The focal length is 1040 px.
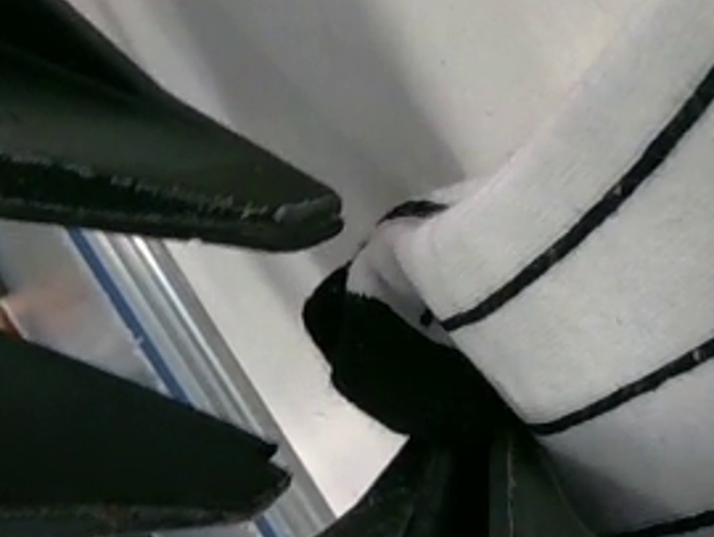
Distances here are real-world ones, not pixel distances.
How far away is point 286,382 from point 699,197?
0.185m

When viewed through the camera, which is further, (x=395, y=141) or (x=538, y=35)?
(x=395, y=141)

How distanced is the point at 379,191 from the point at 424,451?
4.2 cm

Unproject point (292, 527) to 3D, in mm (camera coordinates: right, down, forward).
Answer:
(-20, 83, 334)

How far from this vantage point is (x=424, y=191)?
0.463 ft

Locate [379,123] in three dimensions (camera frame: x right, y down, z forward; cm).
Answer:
(0.3, -1.9, 14.2)

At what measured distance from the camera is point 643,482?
10.9 cm

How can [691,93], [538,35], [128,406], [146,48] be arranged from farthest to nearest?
1. [146,48]
2. [128,406]
3. [538,35]
4. [691,93]

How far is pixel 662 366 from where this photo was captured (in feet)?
0.320

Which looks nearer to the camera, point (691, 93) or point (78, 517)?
point (691, 93)

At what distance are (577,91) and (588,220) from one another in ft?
0.042

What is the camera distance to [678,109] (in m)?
0.081

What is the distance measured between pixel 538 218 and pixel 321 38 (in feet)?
0.181

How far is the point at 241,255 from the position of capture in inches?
9.21

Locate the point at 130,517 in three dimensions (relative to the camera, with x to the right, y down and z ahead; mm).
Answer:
(-28, 31, 133)

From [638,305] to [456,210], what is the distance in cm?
2.5

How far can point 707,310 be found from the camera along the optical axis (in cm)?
8.9

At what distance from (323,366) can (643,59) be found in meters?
0.153

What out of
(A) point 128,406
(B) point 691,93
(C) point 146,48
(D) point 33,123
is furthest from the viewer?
(C) point 146,48

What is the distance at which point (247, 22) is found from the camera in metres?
0.163

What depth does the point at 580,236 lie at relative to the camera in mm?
98

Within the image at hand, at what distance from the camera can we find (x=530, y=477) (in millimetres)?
116

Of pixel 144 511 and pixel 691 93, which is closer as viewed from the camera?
pixel 691 93
